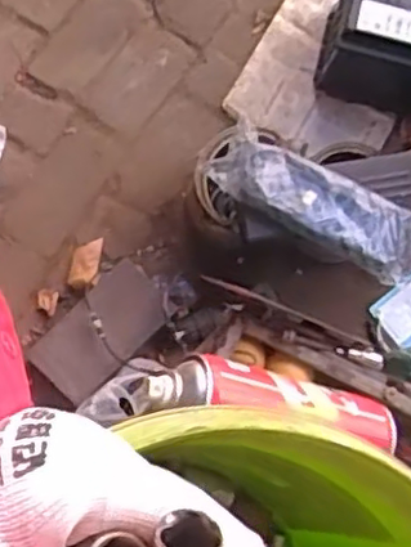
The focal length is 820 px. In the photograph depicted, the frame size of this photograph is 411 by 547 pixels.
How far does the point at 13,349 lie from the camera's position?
0.36m

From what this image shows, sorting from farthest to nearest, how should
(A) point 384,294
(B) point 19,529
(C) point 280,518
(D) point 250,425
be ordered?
(A) point 384,294, (C) point 280,518, (D) point 250,425, (B) point 19,529

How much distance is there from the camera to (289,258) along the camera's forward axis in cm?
133.7

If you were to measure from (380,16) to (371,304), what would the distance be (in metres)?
0.44

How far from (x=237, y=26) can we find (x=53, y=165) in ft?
1.31

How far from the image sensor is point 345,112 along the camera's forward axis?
141.6 cm

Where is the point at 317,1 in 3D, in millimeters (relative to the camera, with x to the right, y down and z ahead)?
(189, -464, 1444)

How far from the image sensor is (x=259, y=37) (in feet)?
4.68

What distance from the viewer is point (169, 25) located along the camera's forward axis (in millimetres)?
1418

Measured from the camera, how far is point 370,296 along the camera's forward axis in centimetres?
133.6

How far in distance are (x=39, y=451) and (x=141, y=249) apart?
1055 millimetres

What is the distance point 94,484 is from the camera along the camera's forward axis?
255 millimetres

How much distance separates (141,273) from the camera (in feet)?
4.19

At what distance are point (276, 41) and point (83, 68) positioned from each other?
0.33 metres

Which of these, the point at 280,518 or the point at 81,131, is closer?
the point at 280,518

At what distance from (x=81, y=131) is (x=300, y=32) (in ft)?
1.35

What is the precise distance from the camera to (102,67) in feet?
4.50

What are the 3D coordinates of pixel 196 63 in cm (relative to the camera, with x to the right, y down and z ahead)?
(-1.7, -35.4, 140.3)

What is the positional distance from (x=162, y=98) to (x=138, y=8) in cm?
17.6

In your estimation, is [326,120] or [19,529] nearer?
[19,529]

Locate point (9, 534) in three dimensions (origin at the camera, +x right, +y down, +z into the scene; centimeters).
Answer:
(-6.1, 8.2, 25.2)

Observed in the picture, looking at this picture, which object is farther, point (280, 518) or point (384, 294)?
point (384, 294)

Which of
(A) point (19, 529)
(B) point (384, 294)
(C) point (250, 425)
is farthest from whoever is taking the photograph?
(B) point (384, 294)
